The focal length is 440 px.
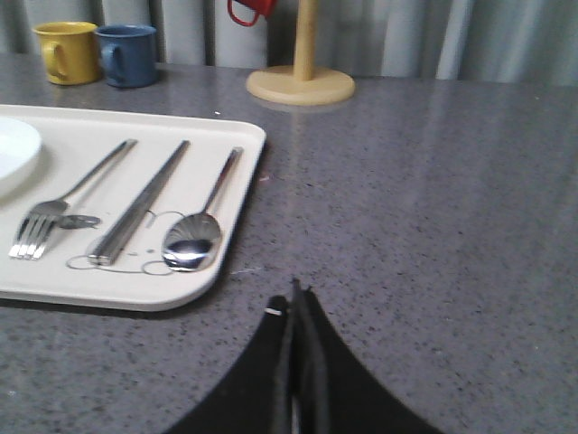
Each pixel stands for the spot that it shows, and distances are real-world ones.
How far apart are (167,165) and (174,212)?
2.93 inches

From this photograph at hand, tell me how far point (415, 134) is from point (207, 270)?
0.31 meters

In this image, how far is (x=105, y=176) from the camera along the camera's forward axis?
0.38 meters

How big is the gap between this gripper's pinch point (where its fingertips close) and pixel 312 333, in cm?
2.7

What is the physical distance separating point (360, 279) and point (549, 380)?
0.356 ft

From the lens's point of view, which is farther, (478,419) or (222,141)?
(222,141)

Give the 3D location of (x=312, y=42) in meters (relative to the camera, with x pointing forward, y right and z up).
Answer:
(0.583, 0.034, 0.215)

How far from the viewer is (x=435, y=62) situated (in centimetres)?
68.1

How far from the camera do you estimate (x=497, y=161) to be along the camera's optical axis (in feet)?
1.43

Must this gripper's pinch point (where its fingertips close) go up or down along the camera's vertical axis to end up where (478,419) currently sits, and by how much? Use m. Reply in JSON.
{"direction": "down", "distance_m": 0.063}

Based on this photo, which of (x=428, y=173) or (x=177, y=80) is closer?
(x=428, y=173)

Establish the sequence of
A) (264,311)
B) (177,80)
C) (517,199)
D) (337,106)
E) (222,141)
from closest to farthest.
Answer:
(264,311), (517,199), (222,141), (337,106), (177,80)

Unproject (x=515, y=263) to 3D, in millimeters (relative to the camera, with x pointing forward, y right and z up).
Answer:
(299, 153, -38)

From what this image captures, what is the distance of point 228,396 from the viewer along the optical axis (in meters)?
0.07

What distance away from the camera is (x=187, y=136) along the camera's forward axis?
17.80 inches

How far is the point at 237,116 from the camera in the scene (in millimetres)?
514

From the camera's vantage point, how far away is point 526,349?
23.7 centimetres

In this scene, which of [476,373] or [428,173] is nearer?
[476,373]

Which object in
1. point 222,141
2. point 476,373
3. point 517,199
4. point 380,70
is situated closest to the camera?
point 476,373

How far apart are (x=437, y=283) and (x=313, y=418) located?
0.23 meters

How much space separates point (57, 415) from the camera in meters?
0.20

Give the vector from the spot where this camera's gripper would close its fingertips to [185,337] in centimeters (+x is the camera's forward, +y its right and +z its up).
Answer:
(11.8, -5.6, -3.7)

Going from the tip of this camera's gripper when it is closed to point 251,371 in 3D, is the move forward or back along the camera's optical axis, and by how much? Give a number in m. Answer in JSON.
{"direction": "back", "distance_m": 0.039}

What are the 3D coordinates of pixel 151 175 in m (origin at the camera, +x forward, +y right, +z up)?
(0.380, -0.115, 0.026)

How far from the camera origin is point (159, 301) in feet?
0.78

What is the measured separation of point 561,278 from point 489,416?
13.0cm

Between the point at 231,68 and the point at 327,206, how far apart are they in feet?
1.37
